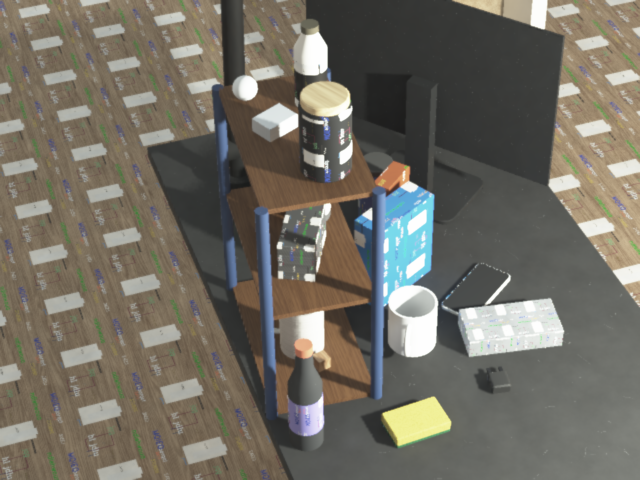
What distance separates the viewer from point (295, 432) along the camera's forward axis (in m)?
2.620

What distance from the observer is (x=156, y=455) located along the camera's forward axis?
3659 millimetres

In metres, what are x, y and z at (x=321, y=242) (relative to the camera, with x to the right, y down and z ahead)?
(0.003, 0.004, 2.657)

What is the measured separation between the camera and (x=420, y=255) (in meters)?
2.937

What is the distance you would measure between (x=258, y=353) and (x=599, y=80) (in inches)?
92.70

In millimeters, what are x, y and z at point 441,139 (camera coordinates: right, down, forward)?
(246, -203, 3075)

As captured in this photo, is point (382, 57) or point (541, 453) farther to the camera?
point (382, 57)

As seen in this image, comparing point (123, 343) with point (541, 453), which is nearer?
point (541, 453)

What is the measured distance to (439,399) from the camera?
8.962 feet

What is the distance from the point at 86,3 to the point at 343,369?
2.781m

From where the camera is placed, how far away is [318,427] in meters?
2.617

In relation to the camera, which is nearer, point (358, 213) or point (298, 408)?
point (298, 408)

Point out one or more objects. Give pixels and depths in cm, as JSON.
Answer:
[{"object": "phone", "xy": [476, 289], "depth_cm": 293.9}]

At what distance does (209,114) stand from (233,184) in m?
1.581

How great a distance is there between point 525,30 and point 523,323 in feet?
1.778

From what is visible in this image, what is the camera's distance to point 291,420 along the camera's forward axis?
2.610 metres

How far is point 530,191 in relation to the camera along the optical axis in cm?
317.7

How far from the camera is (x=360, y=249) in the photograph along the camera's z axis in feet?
9.351
